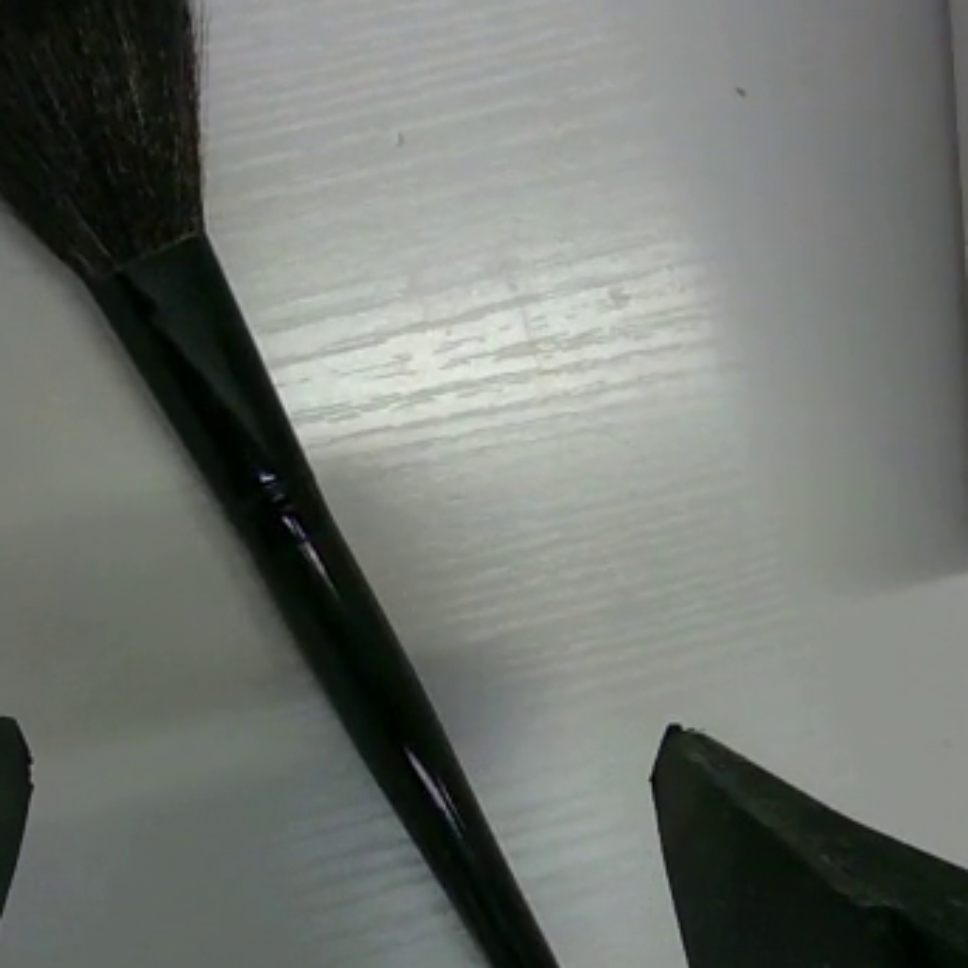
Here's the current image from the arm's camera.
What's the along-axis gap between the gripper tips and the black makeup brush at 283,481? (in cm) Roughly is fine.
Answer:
To be level with the black makeup brush at 283,481, the gripper must still advance 4 centimetres.
